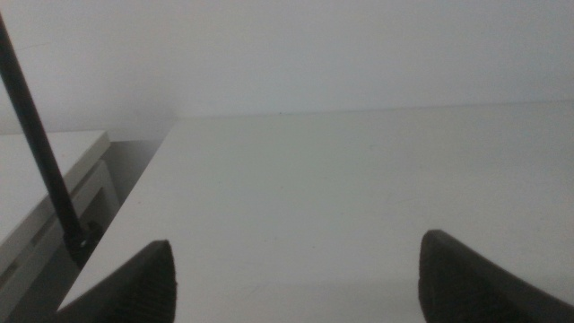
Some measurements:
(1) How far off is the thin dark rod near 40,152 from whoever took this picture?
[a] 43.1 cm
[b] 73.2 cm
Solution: a
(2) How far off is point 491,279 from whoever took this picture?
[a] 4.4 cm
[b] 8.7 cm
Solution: b
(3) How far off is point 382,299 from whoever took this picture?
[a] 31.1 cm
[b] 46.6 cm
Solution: a
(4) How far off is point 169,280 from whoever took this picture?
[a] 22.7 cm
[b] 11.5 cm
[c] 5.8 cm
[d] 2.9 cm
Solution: b
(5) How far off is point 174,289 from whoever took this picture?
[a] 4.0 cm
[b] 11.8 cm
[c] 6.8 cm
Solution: b
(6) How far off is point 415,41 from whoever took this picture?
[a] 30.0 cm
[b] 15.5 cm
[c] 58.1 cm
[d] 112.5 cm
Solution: c
